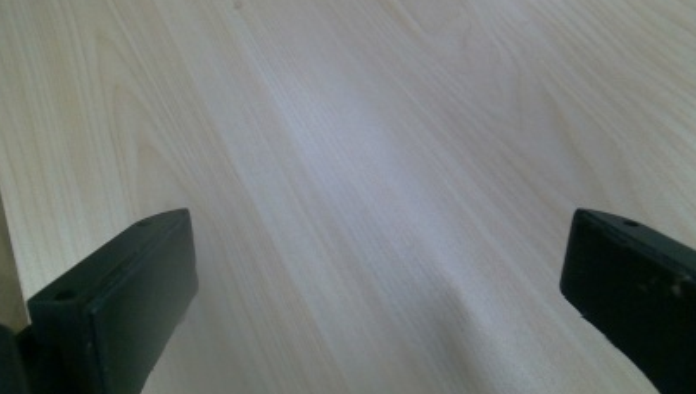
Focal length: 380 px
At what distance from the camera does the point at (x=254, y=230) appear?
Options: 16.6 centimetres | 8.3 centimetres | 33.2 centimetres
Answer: 16.6 centimetres
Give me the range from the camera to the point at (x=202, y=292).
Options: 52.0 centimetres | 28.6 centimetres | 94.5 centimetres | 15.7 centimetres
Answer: 15.7 centimetres
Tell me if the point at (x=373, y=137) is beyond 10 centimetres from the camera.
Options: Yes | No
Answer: Yes
